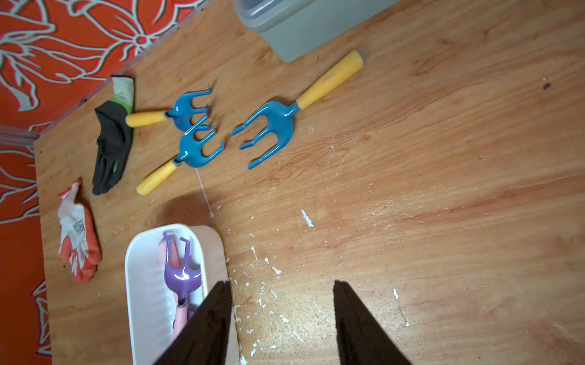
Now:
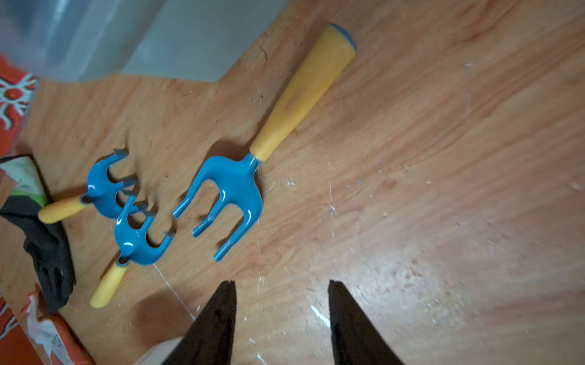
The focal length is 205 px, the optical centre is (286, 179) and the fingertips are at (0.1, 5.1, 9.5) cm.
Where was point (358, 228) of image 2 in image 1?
[343, 161]
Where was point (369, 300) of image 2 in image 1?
[339, 206]
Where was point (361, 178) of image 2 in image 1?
[352, 132]
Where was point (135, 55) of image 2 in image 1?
[274, 27]
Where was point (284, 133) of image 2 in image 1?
[319, 94]
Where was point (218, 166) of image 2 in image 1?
[272, 108]
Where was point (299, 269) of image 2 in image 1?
[301, 183]
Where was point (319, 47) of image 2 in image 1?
[347, 56]
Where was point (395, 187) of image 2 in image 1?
[369, 139]
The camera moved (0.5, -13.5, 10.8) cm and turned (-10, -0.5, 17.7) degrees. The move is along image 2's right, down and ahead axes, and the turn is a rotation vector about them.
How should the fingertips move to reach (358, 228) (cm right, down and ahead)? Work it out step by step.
Same point in image 1: (343, 161)
Lens distortion: small
Without the rotation = (343, 161) rotated by (10, 0.5, -17.7) degrees = (333, 107)
Shift in y = 107 - 228 = -121 px
Pixels from centre = 107 - 179 = -72 px
Depth = (focal length · move down - pixels from centre · move ahead) / shift = (205 · (-13.5) - (-72) · 10.8) / (-121) = (-2767.5 - (-777.6)) / (-121) = -1989.9 / (-121) = 16.4 cm
Right of the camera ≈ 5.7 cm
Down from the camera ≈ 3.7 cm
From the fingertips = (right, down, depth) - fingertips = (5.7, 3.7, 16.4) - (0.1, 5.1, 9.5) = (5.6, -1.4, 6.9) cm
If I closed now, would that point be between the fingertips? no
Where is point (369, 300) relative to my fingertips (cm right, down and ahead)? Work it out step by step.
Same point in image 1: (339, 206)
Lens distortion: small
Without the rotation = (339, 206) rotated by (10, 0.5, -17.7) degrees = (341, 153)
Shift in y = 153 - 300 = -147 px
Pixels from centre = 153 - 179 = -26 px
Depth = (focal length · move down - pixels from centre · move ahead) / shift = (205 · (-13.5) - (-26) · 10.8) / (-147) = (-2767.5 - (-280.8)) / (-147) = -2486.7 / (-147) = 16.9 cm
Right of the camera ≈ 6.8 cm
Down from the camera ≈ 9.3 cm
From the fingertips = (right, down, depth) - fingertips = (6.8, 9.3, 16.9) - (0.1, 5.1, 9.5) = (6.7, 4.2, 7.4) cm
If I closed now, would that point be between the fingertips? no
